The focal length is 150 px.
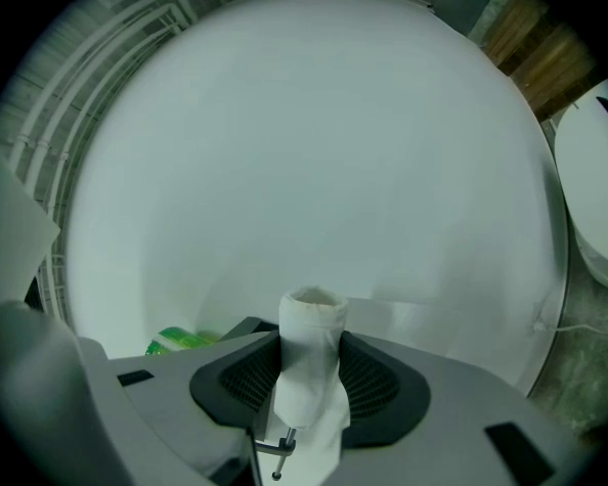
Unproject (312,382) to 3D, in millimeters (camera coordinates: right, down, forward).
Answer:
(5, 94, 82)

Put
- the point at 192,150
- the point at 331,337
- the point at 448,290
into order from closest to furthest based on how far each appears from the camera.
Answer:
the point at 331,337 → the point at 448,290 → the point at 192,150

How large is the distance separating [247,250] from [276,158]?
0.368ft

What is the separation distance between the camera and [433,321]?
145 mm

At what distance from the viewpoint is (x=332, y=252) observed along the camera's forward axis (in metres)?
0.16

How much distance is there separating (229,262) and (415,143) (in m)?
0.27

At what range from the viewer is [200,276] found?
178 millimetres

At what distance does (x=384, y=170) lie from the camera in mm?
157

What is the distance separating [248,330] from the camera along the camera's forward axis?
152 mm

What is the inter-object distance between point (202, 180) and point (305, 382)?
0.793ft

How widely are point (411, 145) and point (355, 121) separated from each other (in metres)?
0.08

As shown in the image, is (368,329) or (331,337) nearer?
(331,337)

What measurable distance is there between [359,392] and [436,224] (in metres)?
0.19

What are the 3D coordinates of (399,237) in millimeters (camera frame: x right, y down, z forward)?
(106, -7, 155)

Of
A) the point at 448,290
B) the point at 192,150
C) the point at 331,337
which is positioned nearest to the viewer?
the point at 331,337

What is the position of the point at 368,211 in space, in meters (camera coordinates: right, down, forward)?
(0.070, -0.035, 0.159)

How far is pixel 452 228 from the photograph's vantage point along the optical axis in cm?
14.4

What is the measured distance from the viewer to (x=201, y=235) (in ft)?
0.58

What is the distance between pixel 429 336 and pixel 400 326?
0.05 meters

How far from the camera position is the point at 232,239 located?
0.17 meters

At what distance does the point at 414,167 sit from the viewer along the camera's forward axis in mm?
152

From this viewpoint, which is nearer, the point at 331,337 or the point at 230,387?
the point at 230,387
